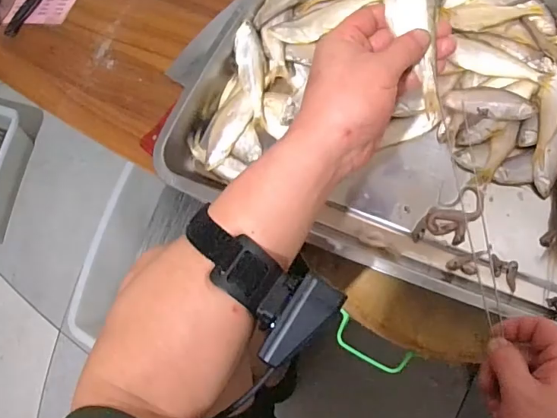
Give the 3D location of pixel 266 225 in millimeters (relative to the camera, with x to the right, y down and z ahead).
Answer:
(-8, 10, 299)

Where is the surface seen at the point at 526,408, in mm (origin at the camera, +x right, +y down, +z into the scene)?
(150, 130, 247)

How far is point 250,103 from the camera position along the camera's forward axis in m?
0.522

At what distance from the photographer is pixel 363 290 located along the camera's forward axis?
0.456 metres

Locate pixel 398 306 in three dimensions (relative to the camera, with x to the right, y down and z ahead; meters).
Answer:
(0.116, 0.096, 0.440)

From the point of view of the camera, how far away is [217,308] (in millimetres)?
287

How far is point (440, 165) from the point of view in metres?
0.469

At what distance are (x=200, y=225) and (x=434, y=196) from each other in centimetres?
26.2

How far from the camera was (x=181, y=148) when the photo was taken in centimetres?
51.8

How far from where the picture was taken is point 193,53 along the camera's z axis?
63.6cm

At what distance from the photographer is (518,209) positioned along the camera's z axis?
44.1 centimetres

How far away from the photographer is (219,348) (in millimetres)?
284

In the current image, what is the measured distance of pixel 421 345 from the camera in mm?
430
